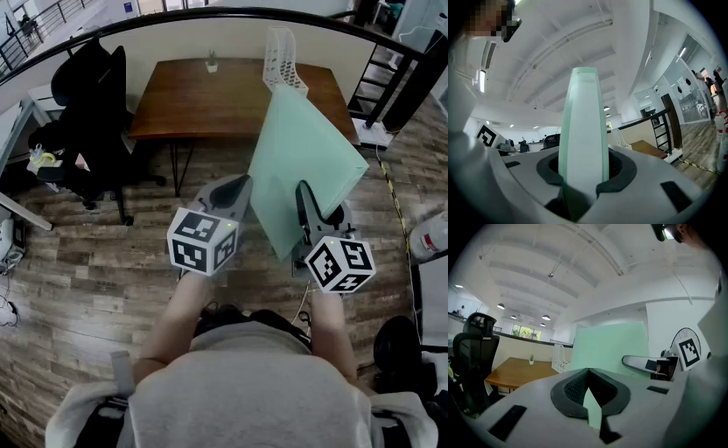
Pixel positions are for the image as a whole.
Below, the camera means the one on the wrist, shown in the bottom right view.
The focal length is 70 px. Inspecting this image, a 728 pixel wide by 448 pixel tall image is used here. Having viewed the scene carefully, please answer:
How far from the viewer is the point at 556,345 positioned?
2.382 feet

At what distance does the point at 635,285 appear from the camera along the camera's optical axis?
4.027 feet

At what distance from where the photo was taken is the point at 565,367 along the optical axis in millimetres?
623

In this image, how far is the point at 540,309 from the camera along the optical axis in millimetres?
4259

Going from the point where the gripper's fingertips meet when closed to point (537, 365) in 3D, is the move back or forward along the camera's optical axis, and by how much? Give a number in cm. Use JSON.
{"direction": "forward", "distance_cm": 51.2}

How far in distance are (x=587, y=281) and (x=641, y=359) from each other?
2959 mm

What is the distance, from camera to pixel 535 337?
5.068 metres

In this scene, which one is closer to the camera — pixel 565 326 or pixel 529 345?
pixel 529 345

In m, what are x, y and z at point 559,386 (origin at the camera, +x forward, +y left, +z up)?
(0.054, 0.029, -0.051)

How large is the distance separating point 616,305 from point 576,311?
2010 mm

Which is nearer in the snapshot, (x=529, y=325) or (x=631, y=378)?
(x=631, y=378)

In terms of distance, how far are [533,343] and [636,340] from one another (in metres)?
1.083

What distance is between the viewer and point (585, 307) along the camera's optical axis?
2643 millimetres

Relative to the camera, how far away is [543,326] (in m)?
5.428

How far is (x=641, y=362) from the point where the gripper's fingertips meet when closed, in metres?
0.115

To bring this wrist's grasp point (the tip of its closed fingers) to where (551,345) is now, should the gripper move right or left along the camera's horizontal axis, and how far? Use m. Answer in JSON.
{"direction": "left", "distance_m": 0.568}

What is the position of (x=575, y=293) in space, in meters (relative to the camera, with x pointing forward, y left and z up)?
(3.170, 0.711, 2.299)

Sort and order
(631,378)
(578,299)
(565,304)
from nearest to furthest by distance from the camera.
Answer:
1. (631,378)
2. (578,299)
3. (565,304)

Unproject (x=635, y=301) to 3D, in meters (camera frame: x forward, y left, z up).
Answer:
(1.239, -1.083, 0.804)

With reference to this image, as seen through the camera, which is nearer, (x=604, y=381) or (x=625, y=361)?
(x=604, y=381)

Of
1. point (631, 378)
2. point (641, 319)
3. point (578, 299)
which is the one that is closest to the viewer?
point (631, 378)

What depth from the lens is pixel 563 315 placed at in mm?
4288

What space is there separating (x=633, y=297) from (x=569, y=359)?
196.2cm

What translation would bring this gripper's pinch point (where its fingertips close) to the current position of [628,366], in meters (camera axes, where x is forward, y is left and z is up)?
(0.037, -0.096, -0.027)

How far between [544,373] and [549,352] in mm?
431

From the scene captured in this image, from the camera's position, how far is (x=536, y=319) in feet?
16.349

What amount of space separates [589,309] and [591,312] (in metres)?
0.198
